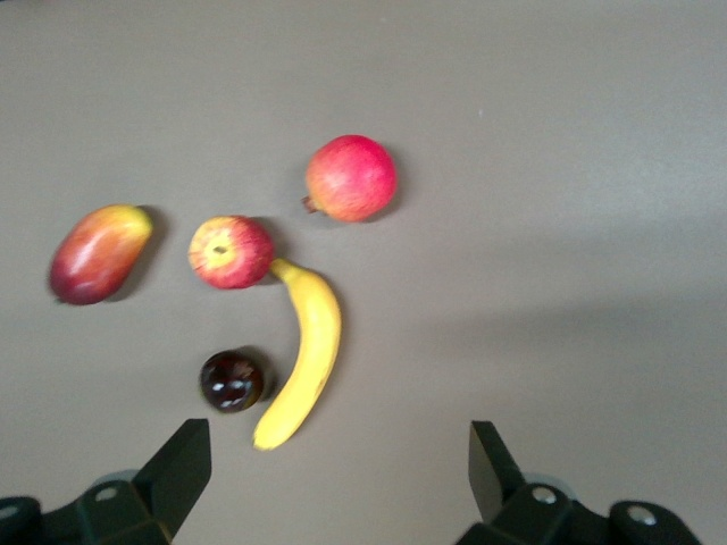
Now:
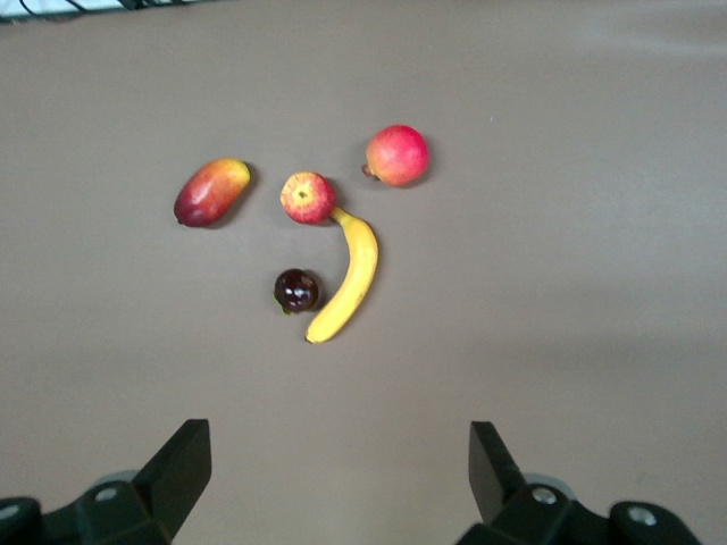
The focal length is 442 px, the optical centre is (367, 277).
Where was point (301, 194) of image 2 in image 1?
[218, 250]
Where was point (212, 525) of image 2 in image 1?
out of view
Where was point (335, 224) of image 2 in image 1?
[278, 281]
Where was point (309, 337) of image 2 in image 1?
[259, 443]
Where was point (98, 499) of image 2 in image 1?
on the gripper
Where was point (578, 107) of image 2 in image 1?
[599, 85]
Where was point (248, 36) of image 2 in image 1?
[129, 32]
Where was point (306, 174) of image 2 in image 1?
[222, 220]
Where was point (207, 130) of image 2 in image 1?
[88, 166]
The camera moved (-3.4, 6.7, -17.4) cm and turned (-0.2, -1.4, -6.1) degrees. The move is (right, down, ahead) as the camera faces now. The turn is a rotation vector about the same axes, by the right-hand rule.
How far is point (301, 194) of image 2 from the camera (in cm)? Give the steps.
Same point in image 1: (218, 250)
Lens distortion: small
Without the rotation = (218, 250) rotated by (0.2, 1.4, 6.1) degrees = (234, 234)
Parallax in x = 234 − 301 = -67 px
Pixels from centre = 234 − 367 = -133 px
Depth = (focal length × move right − pixels from centre × move ahead) ÷ parallax = (442 × (-3.4) − (-133) × (-17.4)) ÷ (-67) = (-1502.8 − 2314.2) ÷ (-67) = -3817 ÷ (-67) = 57.0 cm
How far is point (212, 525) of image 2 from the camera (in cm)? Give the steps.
Same point in image 1: out of view, so can't triangulate
Depth by eye ≈ 68.0 cm
